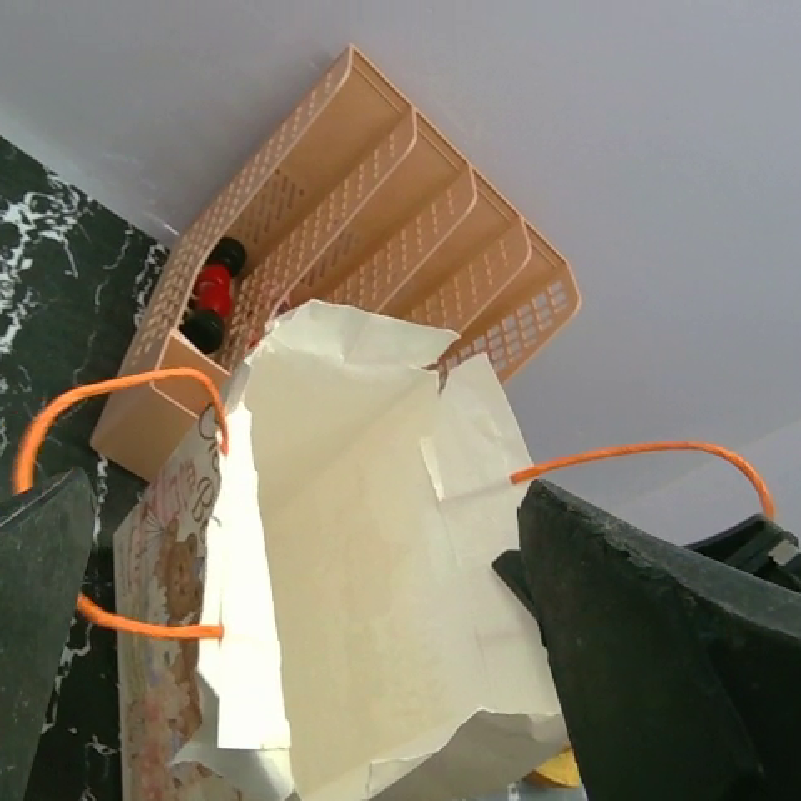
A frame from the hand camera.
Operator: Find: distance between gripper tips and the paper bag at (317, 541).
Robot: about 11.0in
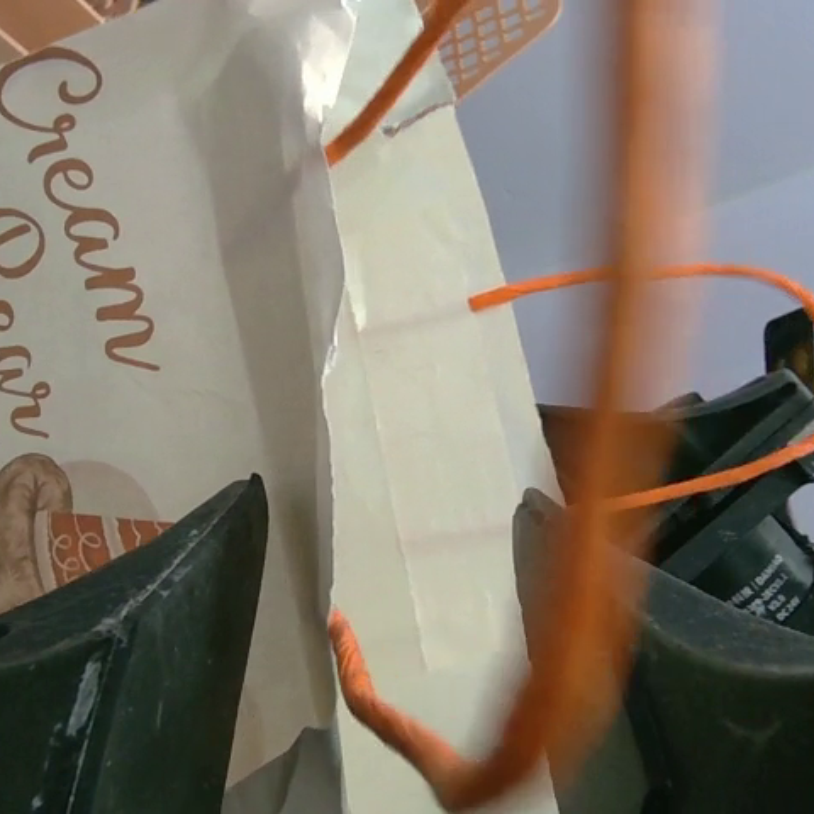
Operator: Find: distance between gripper tips and the paper bag at (16, 287).
Robot: about 4.4in
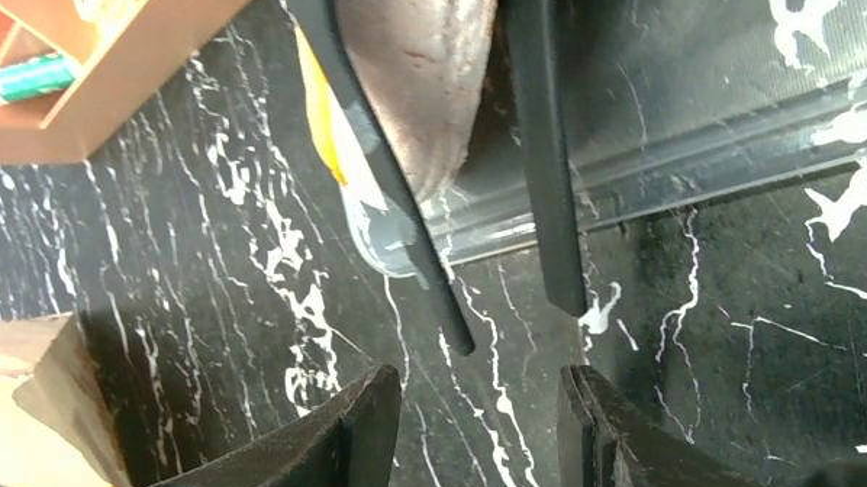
Operator: Find: distance between gripper tips and the paper bag at (5, 419).
Robot: about 13.1in
